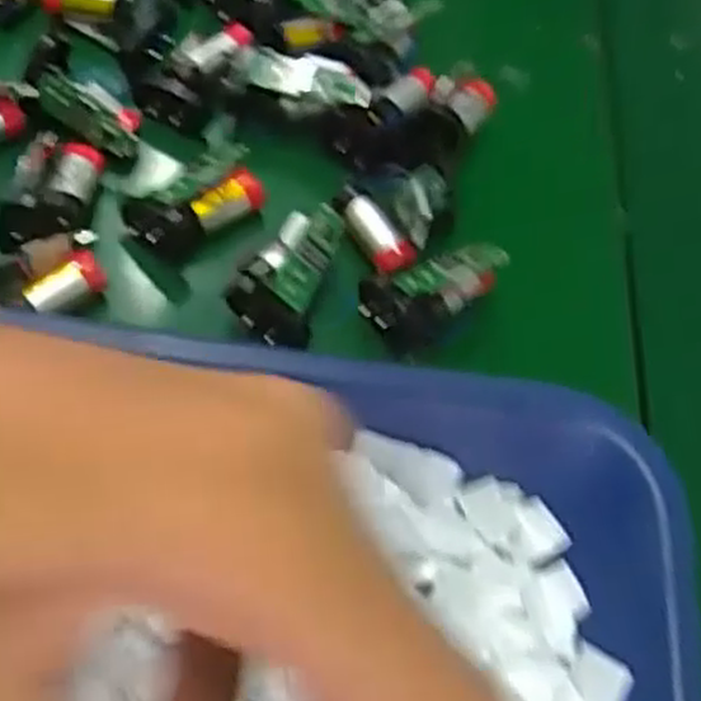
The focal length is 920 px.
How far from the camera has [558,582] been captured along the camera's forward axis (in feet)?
0.983

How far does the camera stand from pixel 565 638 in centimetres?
29.1

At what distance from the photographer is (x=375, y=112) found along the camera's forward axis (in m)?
0.355

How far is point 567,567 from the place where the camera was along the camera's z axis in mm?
300

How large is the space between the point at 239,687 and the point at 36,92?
0.251 m

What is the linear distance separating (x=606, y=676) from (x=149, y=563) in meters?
0.212

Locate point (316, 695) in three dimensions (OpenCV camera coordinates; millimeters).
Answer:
(-4, 40, 106)

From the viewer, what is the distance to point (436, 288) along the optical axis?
327 millimetres

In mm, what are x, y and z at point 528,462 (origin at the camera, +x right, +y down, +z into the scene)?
(56, 37, 305)

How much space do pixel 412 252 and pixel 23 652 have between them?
0.243 m

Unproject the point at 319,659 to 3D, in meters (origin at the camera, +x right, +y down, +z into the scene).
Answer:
(-0.004, 0.035, 0.105)

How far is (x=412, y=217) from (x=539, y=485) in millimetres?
99

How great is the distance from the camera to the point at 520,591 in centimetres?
29.7

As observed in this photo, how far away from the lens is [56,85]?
0.329 m

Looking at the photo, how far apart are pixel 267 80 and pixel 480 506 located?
0.176m

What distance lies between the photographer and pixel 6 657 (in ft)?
0.368

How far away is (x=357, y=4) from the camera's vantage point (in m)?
0.378
